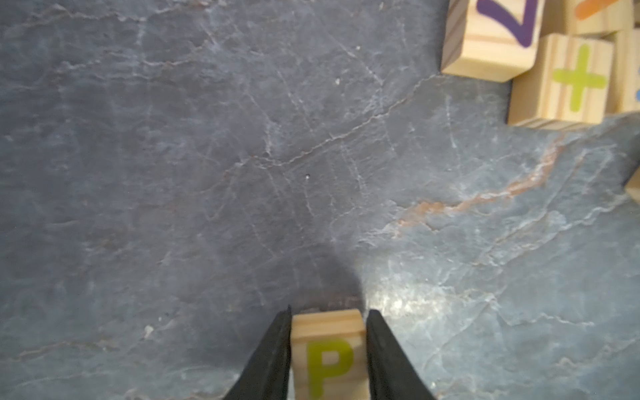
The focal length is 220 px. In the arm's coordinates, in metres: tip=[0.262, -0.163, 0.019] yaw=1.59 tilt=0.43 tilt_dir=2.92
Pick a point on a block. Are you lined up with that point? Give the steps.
Block: pixel (490, 47)
Where the gripper would land: (321, 324)
Gap right in the picture ~ 0.062 m
Gap up in the picture ~ 0.104 m
Picture right, in the arm's axes = (cos(yaw), sin(yaw)) = (cos(1.59), sin(1.59)) = (-0.019, 1.000)
Picture up, in the arm's axes = (-sin(yaw), cos(yaw)) = (-1.000, -0.019)
Move = gap right * picture right + gap up * picture up = 0.062 * (-0.019, 1.000) + 0.104 * (-1.000, -0.019) = (-0.105, 0.060) m
Goal = tip + move = (0.262, -0.163) + (-0.105, 0.060) = (0.157, -0.103) m
Distance to move = sqrt((-0.105)**2 + 0.060**2) = 0.121 m
Lined up (within 0.02 m)? 0.121 >= 0.02, so no
